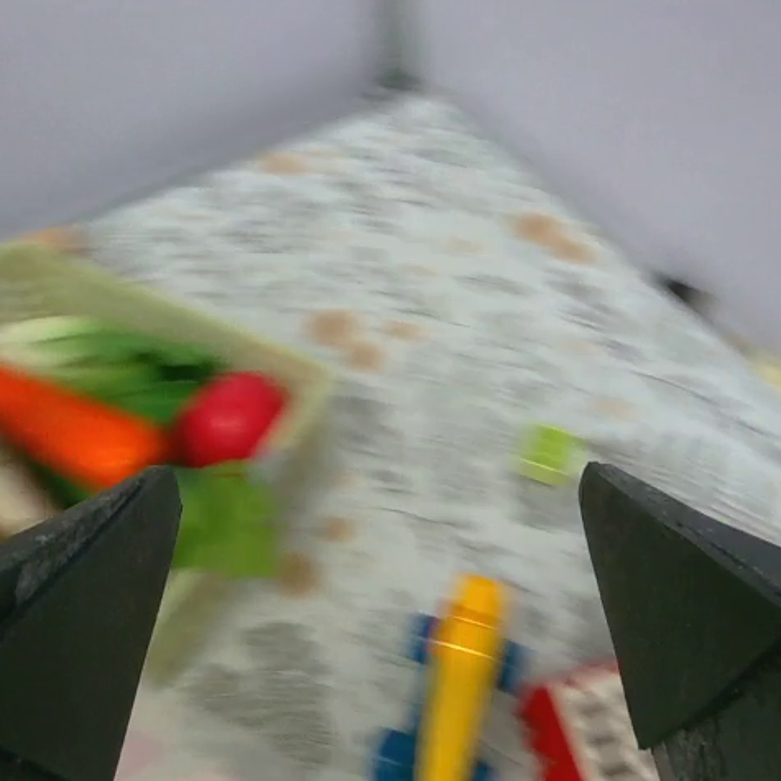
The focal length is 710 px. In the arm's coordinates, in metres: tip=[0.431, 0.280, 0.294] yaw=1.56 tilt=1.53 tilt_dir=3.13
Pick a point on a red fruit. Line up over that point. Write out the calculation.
Red fruit: pixel (227, 418)
Spot straight below the gripper: (417, 748)
Error right in the image ≈ -0.107 m
Error up in the image ≈ 0.170 m
Image right, in the arm's axes = (cos(yaw), sin(yaw)) = (cos(1.56), sin(1.56)) = (0.011, 1.000)
Image up, in the arm's axes = (-sin(yaw), cos(yaw)) = (-1.000, 0.011)
Move = error right × image right + error up × image up = -0.107 × (0.011, 1.000) + 0.170 × (-1.000, 0.011) = (-0.171, -0.105) m
Target = tip + move = (0.431, 0.280) + (-0.171, -0.105) = (0.260, 0.175) m
Distance to move = √((-0.171)² + (-0.105)²) = 0.201 m
Already lined up (within 0.02 m)? 0.201 ≥ 0.02, so no
